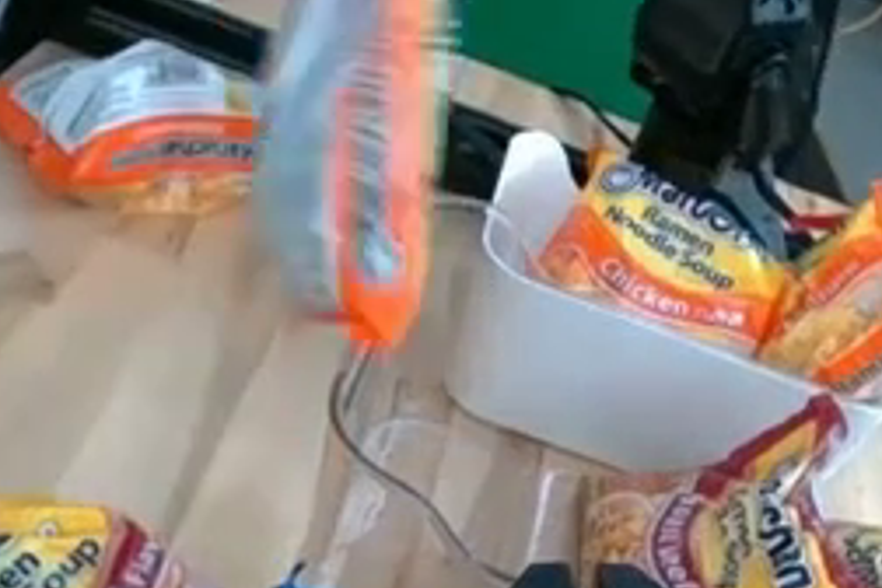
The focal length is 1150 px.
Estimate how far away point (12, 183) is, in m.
0.530
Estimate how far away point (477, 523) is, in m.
0.469
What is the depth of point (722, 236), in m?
0.529
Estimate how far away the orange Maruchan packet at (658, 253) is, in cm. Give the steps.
Real size ≈ 10.3 cm
Edges: (572, 213), (772, 306)
Apparent size = sqrt((772 - 572)^2 + (306 - 213)^2) = 221 px
Distance = focal length * real size / apparent size = 1150 * 10.3 / 221 = 53.6 cm
